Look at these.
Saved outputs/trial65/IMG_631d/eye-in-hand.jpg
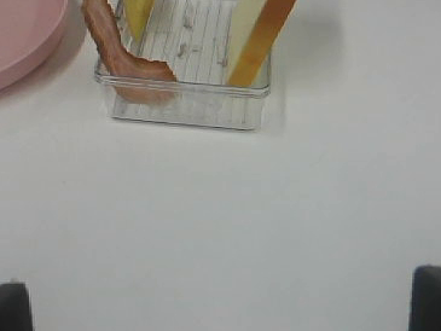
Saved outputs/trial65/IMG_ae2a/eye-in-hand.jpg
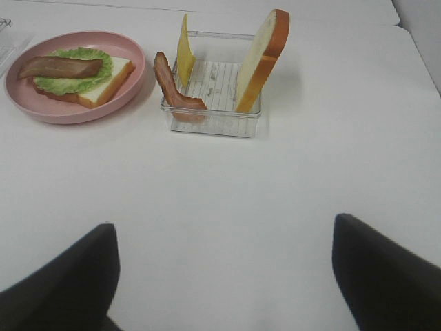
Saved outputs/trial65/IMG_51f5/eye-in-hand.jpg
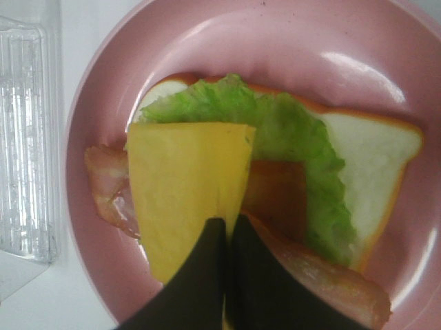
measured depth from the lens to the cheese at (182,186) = 0.14 m
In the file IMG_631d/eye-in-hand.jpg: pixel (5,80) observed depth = 0.47 m
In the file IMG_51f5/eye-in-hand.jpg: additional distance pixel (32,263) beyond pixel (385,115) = 0.12 m
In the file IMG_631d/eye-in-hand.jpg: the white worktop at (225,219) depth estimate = 0.42 m
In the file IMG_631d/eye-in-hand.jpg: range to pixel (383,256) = 0.40 m
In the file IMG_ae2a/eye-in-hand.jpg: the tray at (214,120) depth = 0.45 m
